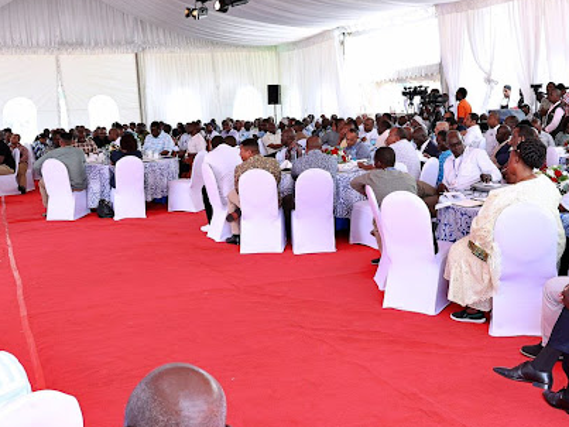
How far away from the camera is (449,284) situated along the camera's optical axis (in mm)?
5228

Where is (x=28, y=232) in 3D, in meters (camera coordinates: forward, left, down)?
(10.31, 3.32, 0.25)

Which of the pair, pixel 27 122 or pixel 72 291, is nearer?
pixel 72 291

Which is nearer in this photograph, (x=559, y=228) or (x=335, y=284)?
(x=559, y=228)

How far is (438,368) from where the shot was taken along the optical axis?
4.33 meters

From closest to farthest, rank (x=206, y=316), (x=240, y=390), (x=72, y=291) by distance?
(x=240, y=390) → (x=206, y=316) → (x=72, y=291)

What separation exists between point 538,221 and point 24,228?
7.98m

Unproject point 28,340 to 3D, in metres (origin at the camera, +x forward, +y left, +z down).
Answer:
(5.52, 1.78, 0.89)

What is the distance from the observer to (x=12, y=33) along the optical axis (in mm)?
22733

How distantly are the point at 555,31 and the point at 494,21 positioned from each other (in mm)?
2061

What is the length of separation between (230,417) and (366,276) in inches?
120

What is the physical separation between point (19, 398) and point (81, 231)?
338 inches

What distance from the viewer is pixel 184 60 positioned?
25.2 m

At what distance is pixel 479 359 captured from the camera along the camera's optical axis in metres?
4.42

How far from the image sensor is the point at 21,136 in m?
24.1

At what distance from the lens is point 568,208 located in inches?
208

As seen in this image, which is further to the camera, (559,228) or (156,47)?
(156,47)

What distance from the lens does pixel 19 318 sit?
240 inches

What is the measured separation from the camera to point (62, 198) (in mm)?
11342

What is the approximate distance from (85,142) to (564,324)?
12.0 meters

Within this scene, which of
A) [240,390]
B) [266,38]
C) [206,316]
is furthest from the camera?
[266,38]

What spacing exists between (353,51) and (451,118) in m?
8.89

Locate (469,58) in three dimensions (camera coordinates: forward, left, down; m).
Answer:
(16.14, -4.05, -3.39)
